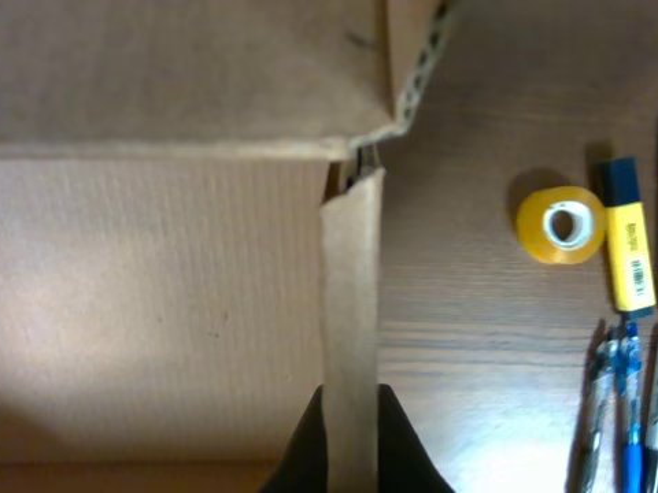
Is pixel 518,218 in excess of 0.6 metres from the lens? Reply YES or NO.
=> NO
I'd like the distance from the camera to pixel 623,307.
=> 0.299 metres
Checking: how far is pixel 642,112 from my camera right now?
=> 0.310 metres
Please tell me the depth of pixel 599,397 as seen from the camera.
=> 0.305 metres
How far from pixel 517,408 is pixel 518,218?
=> 0.134 metres
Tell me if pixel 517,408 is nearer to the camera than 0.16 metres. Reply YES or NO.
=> NO
